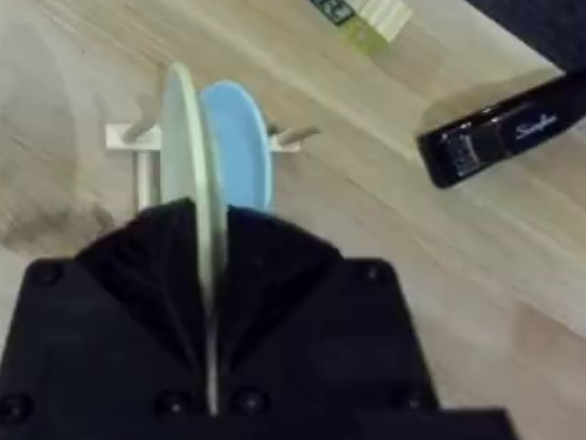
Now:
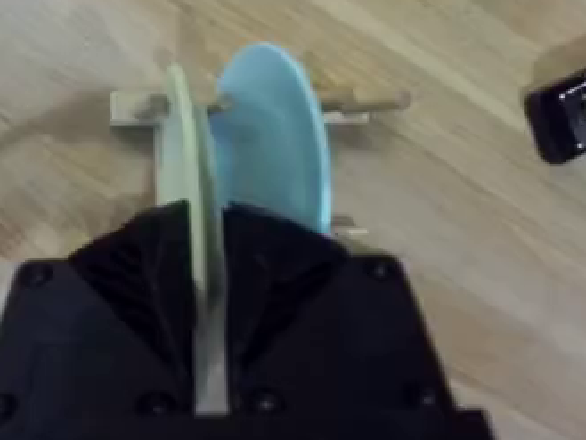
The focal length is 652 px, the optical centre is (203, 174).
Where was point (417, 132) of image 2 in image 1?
[339, 163]
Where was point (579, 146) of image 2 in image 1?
[460, 174]
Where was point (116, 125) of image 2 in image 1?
[110, 149]
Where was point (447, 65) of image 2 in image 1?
[359, 112]
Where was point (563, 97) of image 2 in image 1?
[446, 136]
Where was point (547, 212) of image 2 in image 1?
[442, 227]
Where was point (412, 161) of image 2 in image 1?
[335, 185]
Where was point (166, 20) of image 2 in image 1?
[146, 74]
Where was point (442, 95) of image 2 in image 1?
[356, 135]
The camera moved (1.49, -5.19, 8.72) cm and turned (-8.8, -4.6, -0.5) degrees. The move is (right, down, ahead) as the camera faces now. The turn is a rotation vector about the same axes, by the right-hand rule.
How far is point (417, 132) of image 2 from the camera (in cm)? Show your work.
Match in image 1: (339, 163)
Lens distortion: small
Corrected for the turn = (339, 163) rotated by (8.8, 4.6, 0.5) degrees = (398, 62)
Shift in y = 62 - 132 = -70 px
Pixels from centre = 62 - 174 = -112 px
Depth = (focal length * move down - pixels from centre * move ahead) / shift = (652 * (-5.19) - (-112) * 8.72) / (-70) = (-3383.88 - (-976.64)) / (-70) = -2407.24 / (-70) = 34.4 cm
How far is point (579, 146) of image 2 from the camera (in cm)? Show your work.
Match in image 1: (460, 174)
Lens distortion: small
Corrected for the turn = (460, 174) rotated by (8.8, 4.6, 0.5) degrees = (527, 74)
Shift in y = 74 - 146 = -72 px
Pixels from centre = 74 - 174 = -100 px
Depth = (focal length * move down - pixels from centre * move ahead) / shift = (652 * (-5.19) - (-100) * 8.72) / (-72) = (-3383.88 - (-872)) / (-72) = -2511.88 / (-72) = 34.9 cm
